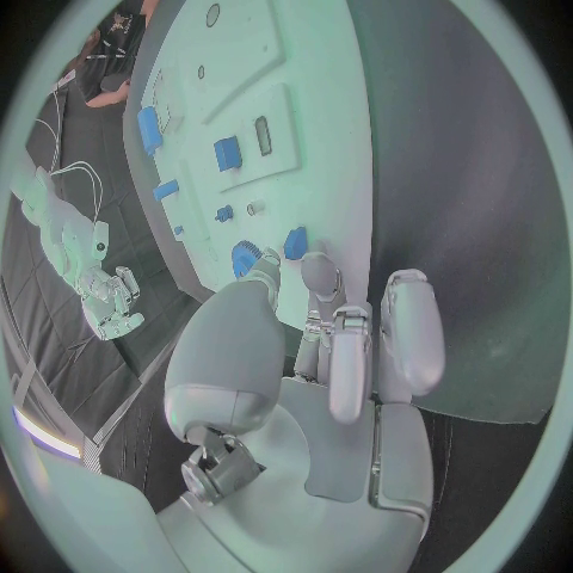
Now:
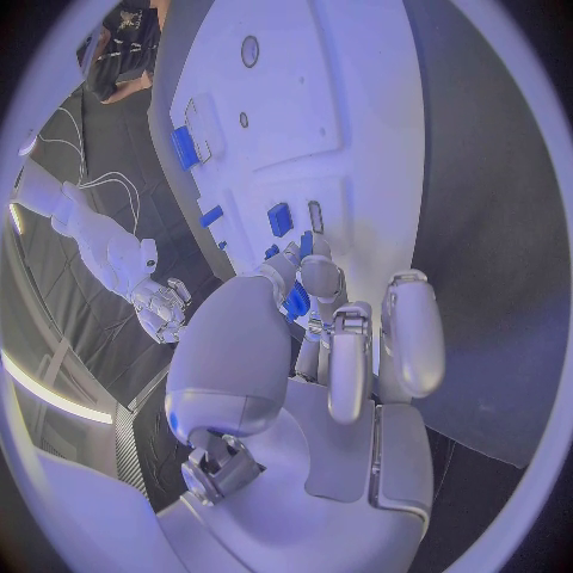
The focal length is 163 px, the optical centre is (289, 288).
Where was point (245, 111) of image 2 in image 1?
[203, 64]
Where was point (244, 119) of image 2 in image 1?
[201, 72]
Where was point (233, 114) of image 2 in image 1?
[193, 72]
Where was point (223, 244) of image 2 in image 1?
[179, 229]
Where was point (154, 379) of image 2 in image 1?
[119, 409]
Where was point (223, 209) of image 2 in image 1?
[179, 182]
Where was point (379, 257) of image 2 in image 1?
[333, 159]
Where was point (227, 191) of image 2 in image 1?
[183, 161]
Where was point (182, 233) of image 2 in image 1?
[148, 249]
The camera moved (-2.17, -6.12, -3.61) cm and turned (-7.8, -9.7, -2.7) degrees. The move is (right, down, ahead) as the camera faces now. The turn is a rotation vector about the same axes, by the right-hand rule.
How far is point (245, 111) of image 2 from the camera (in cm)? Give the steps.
Match in image 1: (203, 64)
Lens distortion: too large to triangulate
Depth by eye: about 11.0 cm
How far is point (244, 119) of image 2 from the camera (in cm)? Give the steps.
Match in image 1: (201, 72)
Lens distortion: too large to triangulate
Depth by eye: about 11.6 cm
